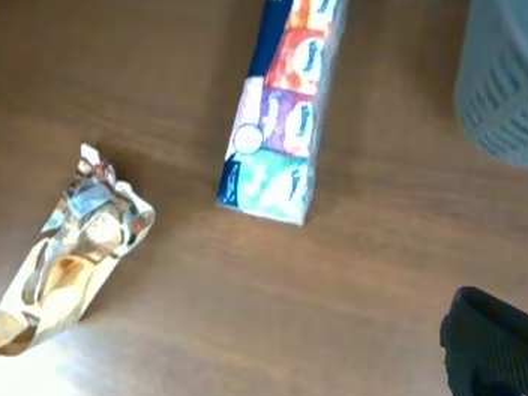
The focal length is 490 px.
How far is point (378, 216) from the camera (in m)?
0.430
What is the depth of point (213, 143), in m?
0.481
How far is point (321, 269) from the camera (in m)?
0.433
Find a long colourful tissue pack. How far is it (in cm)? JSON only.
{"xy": [278, 126], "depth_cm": 40.7}
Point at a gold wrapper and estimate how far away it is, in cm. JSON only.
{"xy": [98, 227], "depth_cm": 43.9}
